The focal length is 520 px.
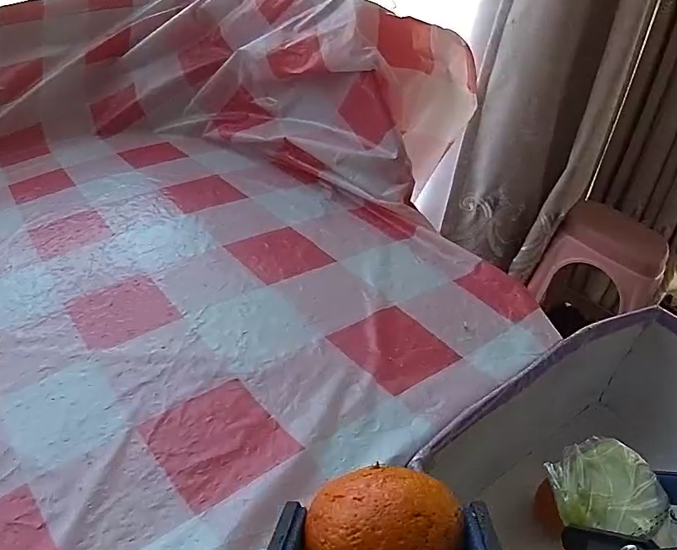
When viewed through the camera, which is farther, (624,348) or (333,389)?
(624,348)

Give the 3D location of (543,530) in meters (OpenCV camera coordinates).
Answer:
(0.144, 0.175, 0.311)

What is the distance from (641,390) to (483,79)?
84.7cm

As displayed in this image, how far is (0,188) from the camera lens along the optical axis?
410mm

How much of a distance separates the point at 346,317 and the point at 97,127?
16.00 inches

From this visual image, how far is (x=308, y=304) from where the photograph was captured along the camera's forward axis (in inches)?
12.13

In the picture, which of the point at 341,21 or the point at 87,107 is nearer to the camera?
the point at 341,21

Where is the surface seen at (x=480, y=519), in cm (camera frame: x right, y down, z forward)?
(3.0, 5.2, 10.0)

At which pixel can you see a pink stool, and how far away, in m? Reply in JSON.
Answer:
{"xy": [609, 245], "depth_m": 1.089}

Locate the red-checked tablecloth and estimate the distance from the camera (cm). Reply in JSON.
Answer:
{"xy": [92, 304], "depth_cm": 28.4}

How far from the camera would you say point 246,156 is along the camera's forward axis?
496 millimetres

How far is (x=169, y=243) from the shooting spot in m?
0.348

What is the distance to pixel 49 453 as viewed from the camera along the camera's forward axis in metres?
0.196

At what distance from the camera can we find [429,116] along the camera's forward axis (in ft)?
1.502

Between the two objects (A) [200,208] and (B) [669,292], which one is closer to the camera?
(A) [200,208]

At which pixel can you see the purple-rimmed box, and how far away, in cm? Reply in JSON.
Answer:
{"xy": [596, 355], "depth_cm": 35.6}

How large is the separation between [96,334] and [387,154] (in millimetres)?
256

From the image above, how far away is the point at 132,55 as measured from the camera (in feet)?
1.727

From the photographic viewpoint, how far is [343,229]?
392mm

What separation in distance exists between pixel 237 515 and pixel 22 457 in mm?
105
